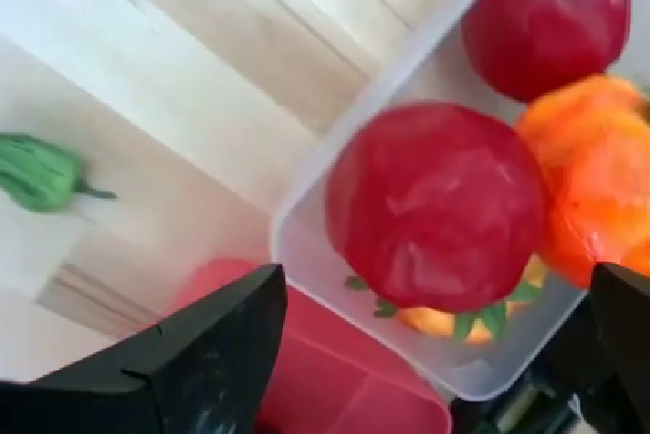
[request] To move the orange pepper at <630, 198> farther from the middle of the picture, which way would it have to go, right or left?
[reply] right
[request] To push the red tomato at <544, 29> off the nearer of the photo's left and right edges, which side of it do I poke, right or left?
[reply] left
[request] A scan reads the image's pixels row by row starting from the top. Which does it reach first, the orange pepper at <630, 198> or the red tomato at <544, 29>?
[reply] the red tomato
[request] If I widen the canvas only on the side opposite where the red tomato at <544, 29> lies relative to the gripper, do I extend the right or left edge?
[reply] left
